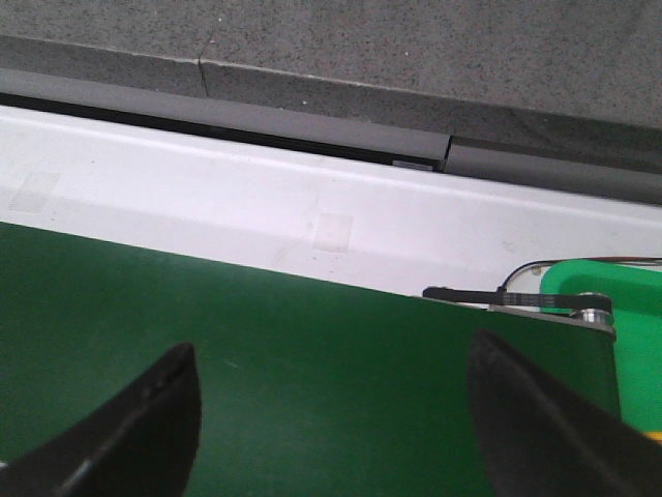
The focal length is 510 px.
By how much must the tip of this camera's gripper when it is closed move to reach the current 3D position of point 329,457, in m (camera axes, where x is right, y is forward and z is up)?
(-0.002, 0.161, -0.088)

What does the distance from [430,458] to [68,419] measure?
202 mm

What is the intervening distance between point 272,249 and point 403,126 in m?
0.154

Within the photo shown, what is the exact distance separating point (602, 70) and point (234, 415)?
390mm

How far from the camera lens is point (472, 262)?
1.400 ft

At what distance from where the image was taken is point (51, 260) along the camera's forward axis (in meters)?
0.346

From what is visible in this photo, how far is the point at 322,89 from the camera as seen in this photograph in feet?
1.391

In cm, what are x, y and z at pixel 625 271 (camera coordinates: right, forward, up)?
(22.3, 38.5, -2.6)

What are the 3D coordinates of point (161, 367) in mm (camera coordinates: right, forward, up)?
(-32, 99, -25)

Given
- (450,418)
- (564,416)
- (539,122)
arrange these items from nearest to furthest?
(564,416)
(450,418)
(539,122)

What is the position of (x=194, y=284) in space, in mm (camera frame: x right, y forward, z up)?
(-87, 336, -31)

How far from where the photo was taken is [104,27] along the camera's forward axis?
456 mm

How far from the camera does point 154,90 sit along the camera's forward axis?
46.6 cm

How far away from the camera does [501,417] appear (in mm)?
95

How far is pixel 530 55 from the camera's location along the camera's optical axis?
0.435 metres

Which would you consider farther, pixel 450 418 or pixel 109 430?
pixel 450 418

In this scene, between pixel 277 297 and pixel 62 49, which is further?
pixel 62 49

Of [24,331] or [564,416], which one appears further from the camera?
[24,331]

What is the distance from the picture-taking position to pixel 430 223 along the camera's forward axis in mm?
451

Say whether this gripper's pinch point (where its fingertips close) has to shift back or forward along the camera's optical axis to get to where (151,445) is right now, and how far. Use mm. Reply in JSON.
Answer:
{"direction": "back", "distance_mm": 31}

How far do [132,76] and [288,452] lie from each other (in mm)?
350

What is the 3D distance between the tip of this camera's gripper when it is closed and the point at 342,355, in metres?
0.198

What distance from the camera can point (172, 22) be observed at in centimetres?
46.1

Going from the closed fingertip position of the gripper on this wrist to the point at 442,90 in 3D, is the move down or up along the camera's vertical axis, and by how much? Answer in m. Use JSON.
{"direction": "up", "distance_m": 0.148}

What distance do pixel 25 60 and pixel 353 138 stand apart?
1.014 ft

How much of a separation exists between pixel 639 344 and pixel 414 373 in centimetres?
19.6

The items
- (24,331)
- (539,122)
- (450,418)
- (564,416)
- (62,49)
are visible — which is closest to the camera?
(564,416)
